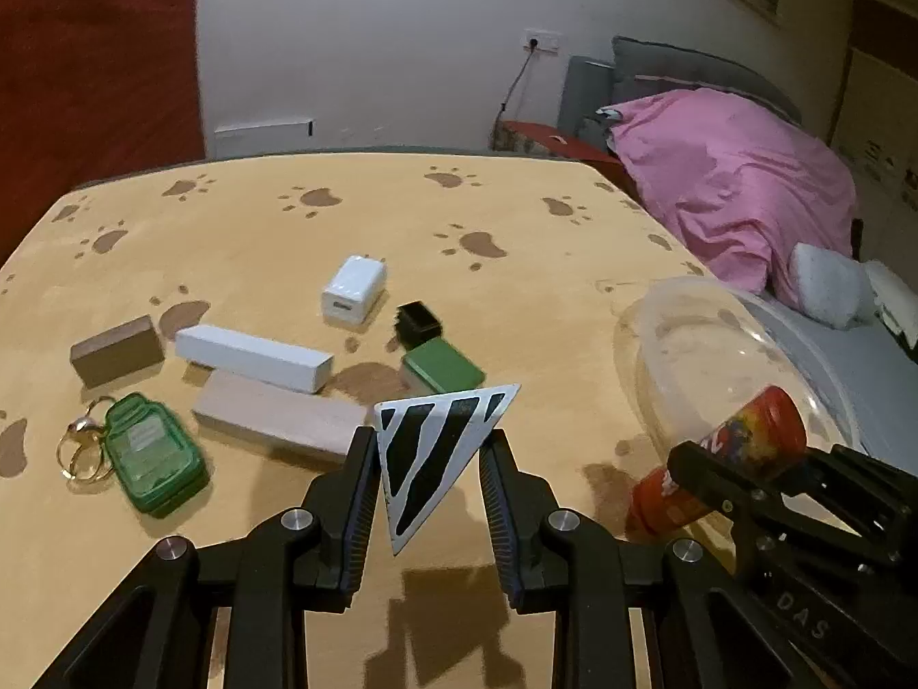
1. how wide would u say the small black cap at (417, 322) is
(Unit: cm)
Approximately 2.5 centimetres
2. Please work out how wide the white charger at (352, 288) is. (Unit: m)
Approximately 0.032 metres
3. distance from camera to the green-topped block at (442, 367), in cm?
Approximately 22.5 centimetres
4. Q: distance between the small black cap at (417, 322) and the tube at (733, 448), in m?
Approximately 0.178 metres
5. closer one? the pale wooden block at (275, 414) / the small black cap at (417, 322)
The pale wooden block
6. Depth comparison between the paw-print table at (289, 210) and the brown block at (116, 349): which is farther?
The paw-print table
